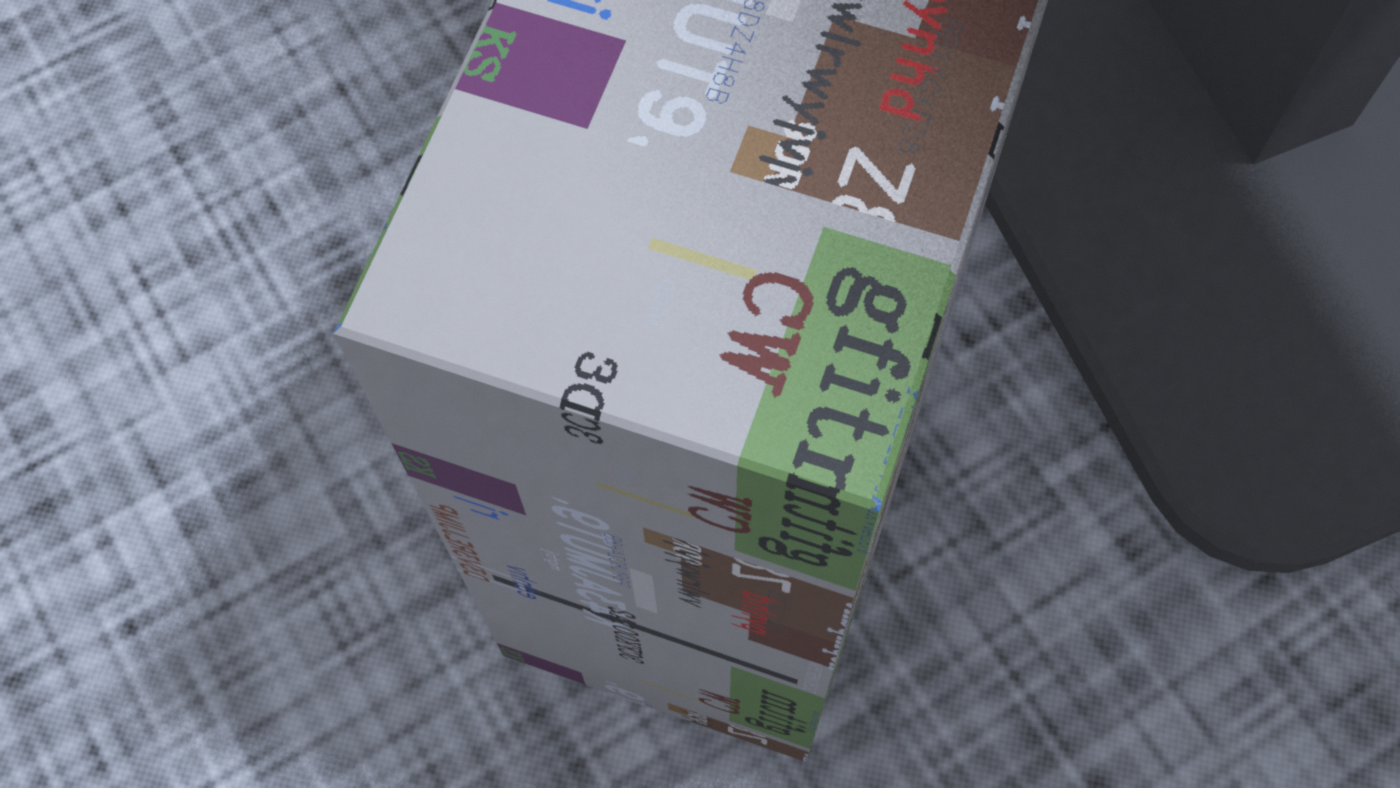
How far is the box @ (683, 324) to point (974, 526)?
A) 79mm B) 168mm C) 354mm
B) 168mm
Let me know the depth of the box @ (683, 324).
A) 179mm B) 102mm C) 552mm D) 315mm
A) 179mm
camera to point (1019, 422) distance pls
A) 534mm B) 341mm
B) 341mm
